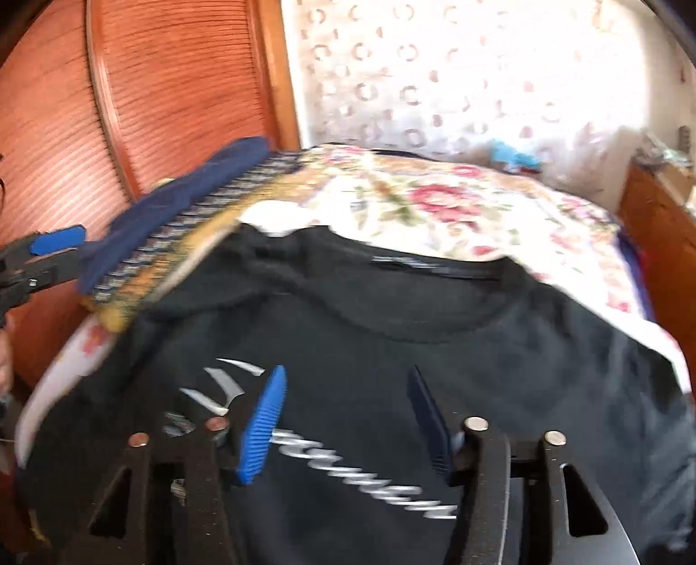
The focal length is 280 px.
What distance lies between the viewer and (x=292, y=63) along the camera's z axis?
1545 millimetres

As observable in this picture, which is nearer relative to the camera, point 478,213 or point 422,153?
point 478,213

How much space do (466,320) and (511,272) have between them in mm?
69

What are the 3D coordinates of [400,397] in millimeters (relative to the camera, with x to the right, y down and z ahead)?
(30, 66, 152)

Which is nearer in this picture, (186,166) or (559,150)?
(186,166)

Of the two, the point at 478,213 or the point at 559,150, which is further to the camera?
the point at 559,150

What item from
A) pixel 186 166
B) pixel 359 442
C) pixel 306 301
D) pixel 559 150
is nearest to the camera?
pixel 359 442

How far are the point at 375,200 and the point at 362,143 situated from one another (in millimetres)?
1201

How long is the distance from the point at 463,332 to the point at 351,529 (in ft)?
0.464

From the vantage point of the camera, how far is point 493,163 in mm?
1448

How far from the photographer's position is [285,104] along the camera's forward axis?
1.674 m

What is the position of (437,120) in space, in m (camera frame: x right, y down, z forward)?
(0.547, -1.007, 1.489)

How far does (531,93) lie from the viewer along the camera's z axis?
1094mm

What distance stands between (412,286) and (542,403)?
13.0 centimetres

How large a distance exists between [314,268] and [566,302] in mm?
212

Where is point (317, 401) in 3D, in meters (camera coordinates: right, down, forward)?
(-0.018, 0.070, 0.156)

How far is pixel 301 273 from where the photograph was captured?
23.6 centimetres

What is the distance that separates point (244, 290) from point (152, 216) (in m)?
0.112

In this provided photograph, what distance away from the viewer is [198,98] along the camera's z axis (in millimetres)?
695

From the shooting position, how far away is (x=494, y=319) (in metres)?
0.184

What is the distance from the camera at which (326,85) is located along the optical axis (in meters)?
1.590

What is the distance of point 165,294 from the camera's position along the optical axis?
20.0 centimetres

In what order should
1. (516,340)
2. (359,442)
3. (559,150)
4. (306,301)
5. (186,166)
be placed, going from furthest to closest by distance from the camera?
(559,150) → (186,166) → (306,301) → (516,340) → (359,442)
